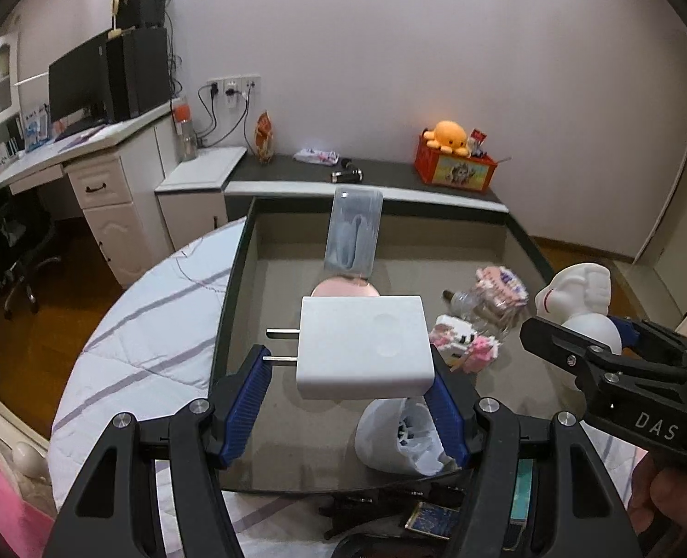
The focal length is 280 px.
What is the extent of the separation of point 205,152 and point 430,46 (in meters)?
1.120

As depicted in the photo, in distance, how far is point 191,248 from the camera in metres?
0.271

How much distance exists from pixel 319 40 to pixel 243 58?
32.9 cm

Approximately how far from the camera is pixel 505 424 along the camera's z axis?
0.063 m

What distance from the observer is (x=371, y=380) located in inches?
3.61

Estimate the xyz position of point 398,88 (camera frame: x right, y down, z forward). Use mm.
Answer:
(243, -832, 1016)

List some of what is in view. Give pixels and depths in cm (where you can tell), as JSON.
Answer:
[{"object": "clear bottle", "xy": [476, 309]}, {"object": "white plug block", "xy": [361, 345], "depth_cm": 10.0}, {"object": "white bag", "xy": [393, 438], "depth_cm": 12.1}]

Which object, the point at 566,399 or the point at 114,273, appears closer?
the point at 566,399

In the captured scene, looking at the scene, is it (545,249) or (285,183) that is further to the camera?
(545,249)

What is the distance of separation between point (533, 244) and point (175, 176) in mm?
1203

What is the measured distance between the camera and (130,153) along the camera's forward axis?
27.25 inches

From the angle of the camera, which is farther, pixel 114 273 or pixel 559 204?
pixel 559 204

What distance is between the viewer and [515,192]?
4.550 ft

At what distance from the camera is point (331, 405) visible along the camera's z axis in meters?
0.177

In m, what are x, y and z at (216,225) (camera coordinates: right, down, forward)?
(-0.507, -0.213, 1.042)

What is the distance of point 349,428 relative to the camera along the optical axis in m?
0.167

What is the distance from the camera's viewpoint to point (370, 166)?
1.191 m

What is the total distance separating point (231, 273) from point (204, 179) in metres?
0.973
